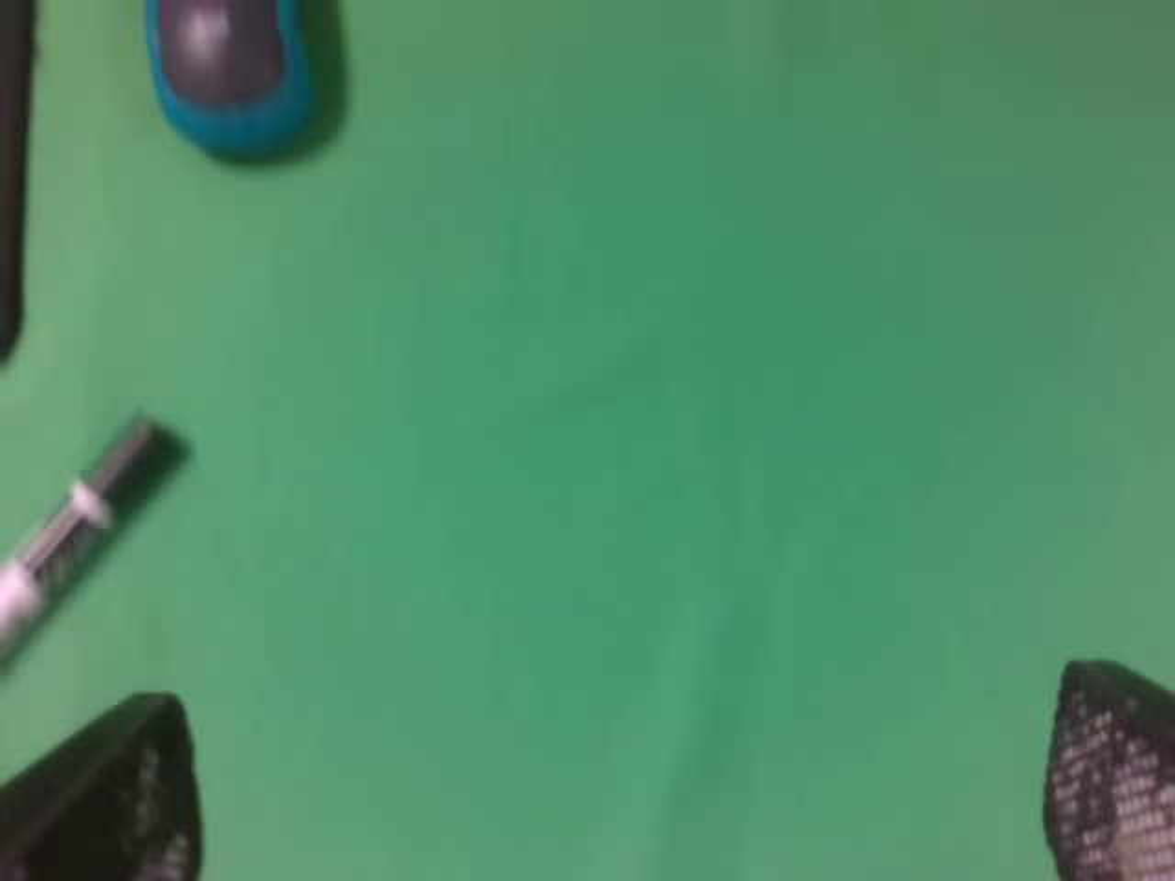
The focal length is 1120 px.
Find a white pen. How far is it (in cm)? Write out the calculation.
Location: (76, 525)
Edges: (47, 518), (90, 552)
Span in pixels = √((90 − 47)² + (552 − 518)²) = 55 px
Physical span ≈ 1.8 cm
Distance = focal length × physical span / span in pixels = 1120 × 1.8 / 55 = 36.7 cm
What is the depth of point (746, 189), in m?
0.43
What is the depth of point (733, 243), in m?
0.43
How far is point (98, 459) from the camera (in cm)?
39.8
